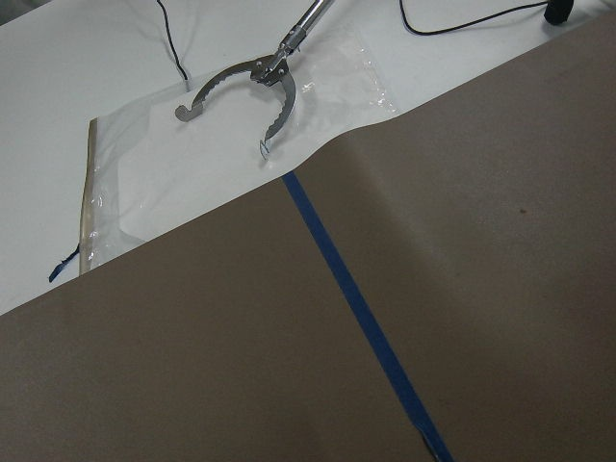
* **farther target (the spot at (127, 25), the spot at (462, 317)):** the spot at (127, 25)
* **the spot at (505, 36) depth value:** 508 millimeters
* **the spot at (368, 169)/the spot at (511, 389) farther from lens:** the spot at (368, 169)
